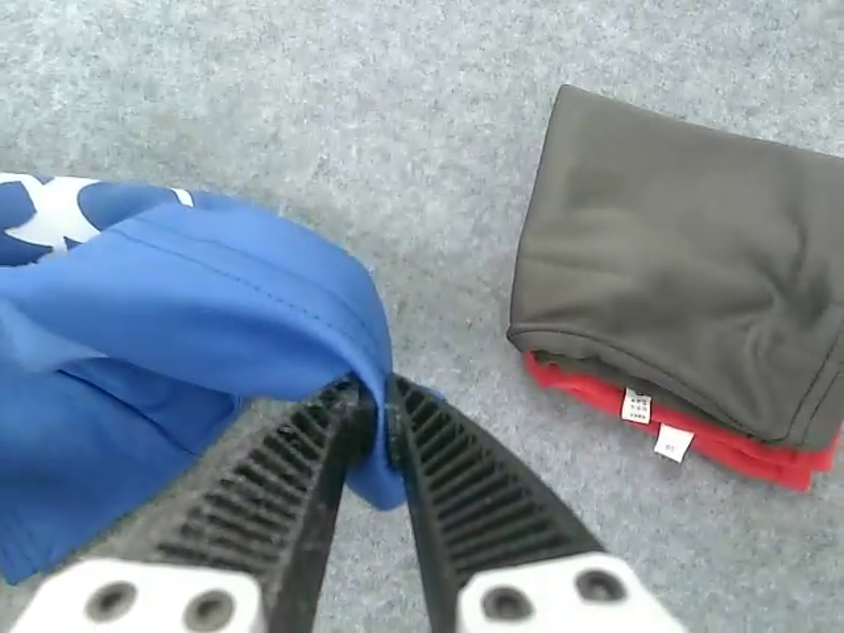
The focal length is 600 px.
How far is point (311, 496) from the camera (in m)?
0.10
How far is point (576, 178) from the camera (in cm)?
30.2
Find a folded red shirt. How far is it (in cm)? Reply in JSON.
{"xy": [740, 455], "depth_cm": 29.9}
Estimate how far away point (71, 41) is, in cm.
32.9
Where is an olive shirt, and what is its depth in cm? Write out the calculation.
Pixel: (671, 249)
Edge pixels: (661, 402), (732, 135)
Span in pixels = sqrt((732 - 661)^2 + (402 - 135)^2) = 276 px
Physical span: about 13.8 cm
Depth = focal length * physical span / span in pixels = 600 * 13.8 / 276 = 30.0 cm
